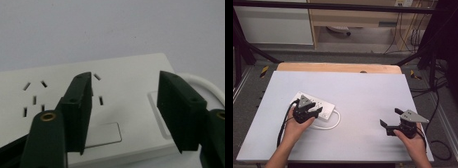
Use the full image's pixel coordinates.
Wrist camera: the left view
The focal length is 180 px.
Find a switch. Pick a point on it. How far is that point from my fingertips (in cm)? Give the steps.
Where the fingertips would meet: at (122, 87), depth ≈ 11.4 cm
Switch: at (103, 134), depth ≈ 12.3 cm
Ahead = object depth - fingertip depth = 12.3 - 11.4 = 0.9 cm
Right of the fingertips ≈ -1.2 cm
Down from the fingertips ≈ 3.3 cm
Distance = √(ahead² + right² + down²) = √(0.9² + (-1.2)² + 3.3²) = 3.6 cm
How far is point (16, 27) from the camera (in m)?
0.23
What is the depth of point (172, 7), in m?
0.27
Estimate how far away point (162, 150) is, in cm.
12.5
